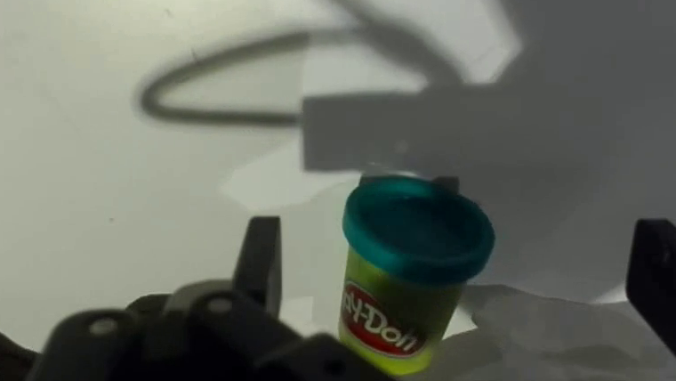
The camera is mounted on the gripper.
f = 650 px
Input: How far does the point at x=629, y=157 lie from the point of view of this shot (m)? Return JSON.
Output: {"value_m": 0.238}
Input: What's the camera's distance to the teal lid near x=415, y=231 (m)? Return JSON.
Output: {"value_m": 0.222}
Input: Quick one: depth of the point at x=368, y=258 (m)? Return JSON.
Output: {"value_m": 0.208}
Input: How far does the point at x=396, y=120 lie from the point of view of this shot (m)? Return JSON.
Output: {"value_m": 0.234}
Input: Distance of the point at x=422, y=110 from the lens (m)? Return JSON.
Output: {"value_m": 0.232}
